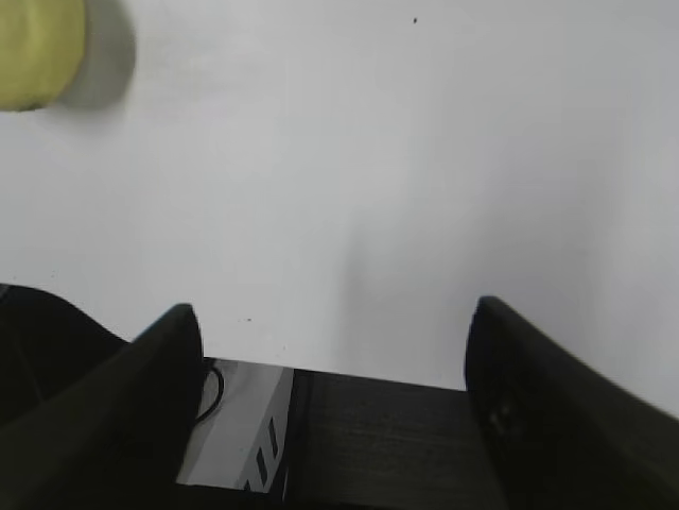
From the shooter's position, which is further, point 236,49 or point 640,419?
point 236,49

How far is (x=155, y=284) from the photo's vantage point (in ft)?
0.894

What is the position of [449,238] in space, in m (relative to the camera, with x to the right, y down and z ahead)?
(0.052, 0.001, 0.253)

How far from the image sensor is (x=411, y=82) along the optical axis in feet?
0.794

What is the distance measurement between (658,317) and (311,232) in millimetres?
171

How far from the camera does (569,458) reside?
0.075 m

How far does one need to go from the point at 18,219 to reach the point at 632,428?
0.292 metres

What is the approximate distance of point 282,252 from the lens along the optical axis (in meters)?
0.263

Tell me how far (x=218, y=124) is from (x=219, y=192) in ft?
0.109

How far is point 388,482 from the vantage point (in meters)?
1.025

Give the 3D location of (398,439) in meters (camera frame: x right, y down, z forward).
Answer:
(0.108, 0.389, 1.001)

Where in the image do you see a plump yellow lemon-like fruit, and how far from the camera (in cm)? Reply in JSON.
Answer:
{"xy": [37, 48], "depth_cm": 21.2}

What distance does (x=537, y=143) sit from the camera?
9.51 inches

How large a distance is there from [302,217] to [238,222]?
33 mm

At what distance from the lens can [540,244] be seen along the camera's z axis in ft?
0.819

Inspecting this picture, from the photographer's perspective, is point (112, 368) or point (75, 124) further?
point (75, 124)

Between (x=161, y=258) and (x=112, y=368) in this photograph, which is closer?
(x=112, y=368)

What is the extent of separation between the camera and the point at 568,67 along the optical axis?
9.22 inches
